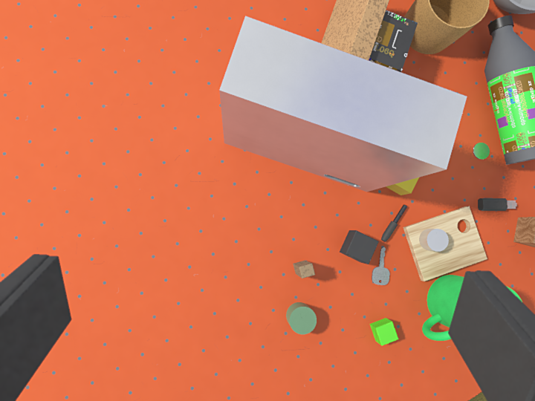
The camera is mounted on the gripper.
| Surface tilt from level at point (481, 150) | 0° |
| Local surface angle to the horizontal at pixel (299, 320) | 0° |
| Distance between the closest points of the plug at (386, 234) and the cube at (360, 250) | 1.4 centimetres |
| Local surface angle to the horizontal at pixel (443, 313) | 89° |
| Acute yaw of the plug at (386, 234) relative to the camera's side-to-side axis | 56° |
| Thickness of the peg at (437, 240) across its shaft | 3.0 centimetres |
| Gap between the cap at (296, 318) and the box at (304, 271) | 3.8 centimetres |
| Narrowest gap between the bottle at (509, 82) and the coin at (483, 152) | 1.6 centimetres |
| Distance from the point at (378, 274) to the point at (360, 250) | 5.8 centimetres |
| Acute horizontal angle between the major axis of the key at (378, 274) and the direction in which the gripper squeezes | 84° |
